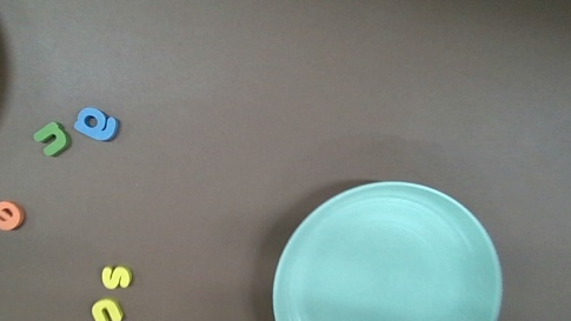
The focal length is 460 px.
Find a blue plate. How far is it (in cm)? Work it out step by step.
Position in the image: (389, 280)
Edges: (275, 274), (499, 306)
Size in the image = √((499 - 275)² + (306 - 274)²) = 226 px
Actual size ≈ 19.8 cm
Depth = focal length × actual size / size in the image = 460 × 19.8 / 226 = 40.3 cm
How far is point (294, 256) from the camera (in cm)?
40.1
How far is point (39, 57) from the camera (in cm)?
39.1
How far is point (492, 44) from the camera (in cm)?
39.2
